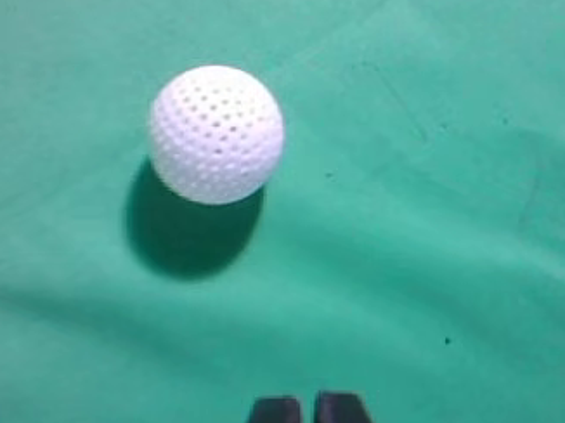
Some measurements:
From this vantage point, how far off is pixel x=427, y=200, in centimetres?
Somewhere near 27.9 centimetres.
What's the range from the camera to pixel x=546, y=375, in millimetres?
I'd estimate 268 millimetres.
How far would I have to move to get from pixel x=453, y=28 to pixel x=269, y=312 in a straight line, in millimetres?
Estimated: 116 millimetres.
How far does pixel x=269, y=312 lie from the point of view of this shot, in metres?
Its depth is about 0.269 metres.
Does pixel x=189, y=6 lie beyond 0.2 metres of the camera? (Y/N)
Y
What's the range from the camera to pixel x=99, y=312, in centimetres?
26.7 centimetres or so.
